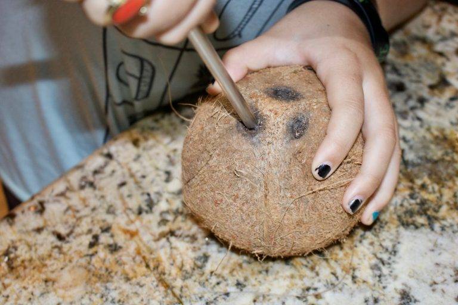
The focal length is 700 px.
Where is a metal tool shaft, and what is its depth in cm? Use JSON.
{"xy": [221, 75], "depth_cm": 36.0}
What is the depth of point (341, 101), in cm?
40.2
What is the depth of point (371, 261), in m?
0.441
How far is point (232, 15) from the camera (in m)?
0.478
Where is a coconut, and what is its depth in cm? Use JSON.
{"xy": [268, 168], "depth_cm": 39.5}
